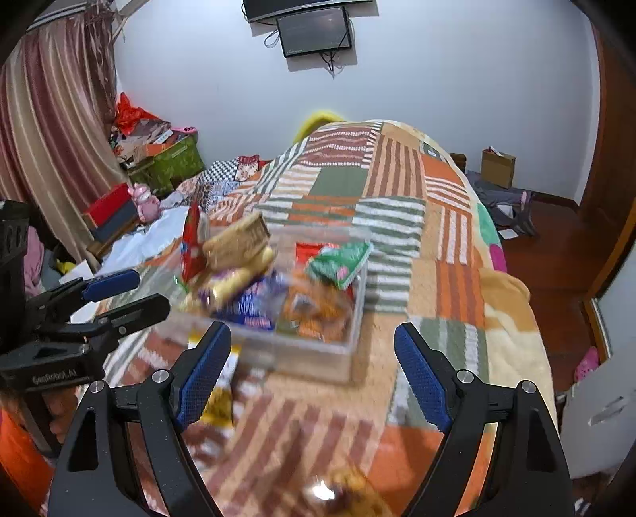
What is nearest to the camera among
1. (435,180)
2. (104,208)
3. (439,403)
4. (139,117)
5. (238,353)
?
(439,403)

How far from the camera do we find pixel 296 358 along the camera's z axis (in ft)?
0.65

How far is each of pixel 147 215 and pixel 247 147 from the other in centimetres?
94.8

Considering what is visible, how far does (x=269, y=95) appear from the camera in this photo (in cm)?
130.4

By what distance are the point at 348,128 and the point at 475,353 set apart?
2.096 feet

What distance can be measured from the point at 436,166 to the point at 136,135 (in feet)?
6.91

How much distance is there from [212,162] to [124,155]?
746 millimetres

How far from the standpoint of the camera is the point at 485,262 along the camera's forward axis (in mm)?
347

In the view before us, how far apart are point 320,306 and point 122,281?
183mm

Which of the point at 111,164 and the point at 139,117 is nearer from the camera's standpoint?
the point at 111,164

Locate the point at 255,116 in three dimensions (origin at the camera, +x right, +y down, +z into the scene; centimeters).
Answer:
(-37.5, -100.4, 143.1)

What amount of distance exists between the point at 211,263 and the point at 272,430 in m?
0.18

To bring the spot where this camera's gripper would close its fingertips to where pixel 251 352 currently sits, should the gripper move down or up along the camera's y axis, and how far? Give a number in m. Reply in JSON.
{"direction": "down", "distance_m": 0.046}

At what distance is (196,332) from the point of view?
22.7cm

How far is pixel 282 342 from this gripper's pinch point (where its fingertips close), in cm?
6.3

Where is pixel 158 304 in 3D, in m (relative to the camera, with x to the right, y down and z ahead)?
(-0.098, 0.026, 0.134)

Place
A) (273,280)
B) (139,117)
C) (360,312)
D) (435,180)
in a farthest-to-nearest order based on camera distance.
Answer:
(139,117) > (435,180) > (273,280) > (360,312)

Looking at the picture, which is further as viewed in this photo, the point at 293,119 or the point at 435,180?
the point at 293,119

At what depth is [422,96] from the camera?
1098 millimetres

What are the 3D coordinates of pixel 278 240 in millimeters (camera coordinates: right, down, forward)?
(-43, -31, 321)

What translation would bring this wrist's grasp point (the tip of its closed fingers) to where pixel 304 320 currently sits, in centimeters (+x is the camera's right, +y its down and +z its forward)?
(-0.7, 1.3, 8.5)

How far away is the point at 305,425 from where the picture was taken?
0.18 meters

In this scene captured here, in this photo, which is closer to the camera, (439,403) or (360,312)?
(439,403)

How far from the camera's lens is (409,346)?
3.69 inches

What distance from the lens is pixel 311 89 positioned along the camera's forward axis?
123.5 centimetres

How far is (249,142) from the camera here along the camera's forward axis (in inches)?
62.44

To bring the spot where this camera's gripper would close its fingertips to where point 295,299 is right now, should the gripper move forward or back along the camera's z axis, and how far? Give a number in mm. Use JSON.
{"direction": "forward", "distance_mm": 82}
